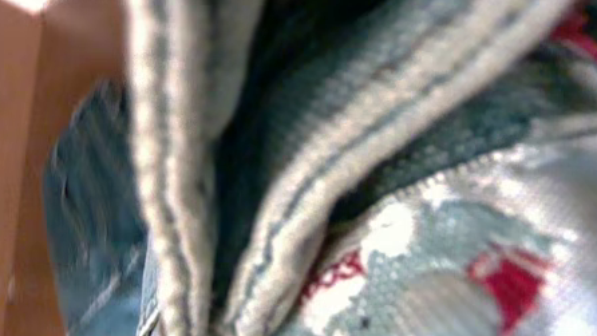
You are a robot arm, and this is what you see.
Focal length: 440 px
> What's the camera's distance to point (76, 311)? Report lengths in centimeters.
42.8 centimeters
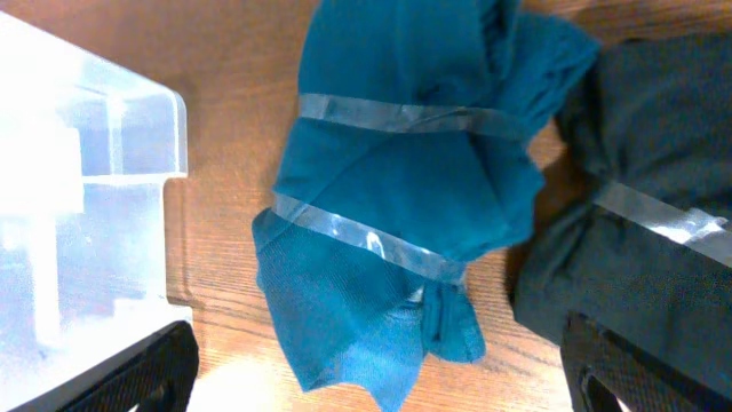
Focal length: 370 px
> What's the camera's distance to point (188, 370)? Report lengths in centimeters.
9.1 centimeters
